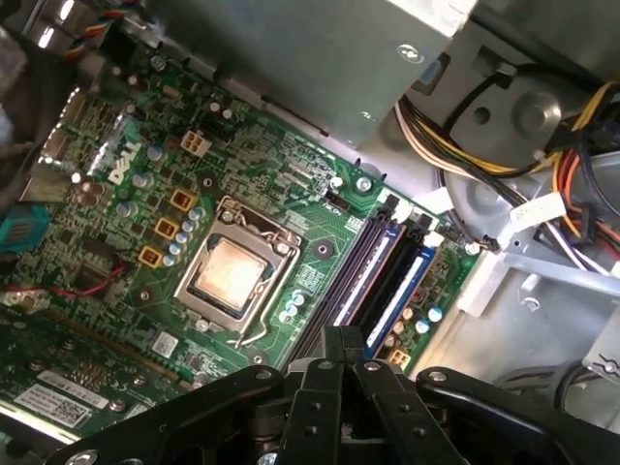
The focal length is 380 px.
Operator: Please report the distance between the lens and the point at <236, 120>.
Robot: 21.1 cm
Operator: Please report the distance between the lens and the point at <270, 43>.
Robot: 13.0 cm
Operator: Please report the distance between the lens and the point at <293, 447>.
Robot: 7.5 cm
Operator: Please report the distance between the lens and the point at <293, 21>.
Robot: 10.5 cm
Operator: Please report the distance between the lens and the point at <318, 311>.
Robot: 21.6 cm
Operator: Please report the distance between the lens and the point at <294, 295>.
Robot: 21.4 cm
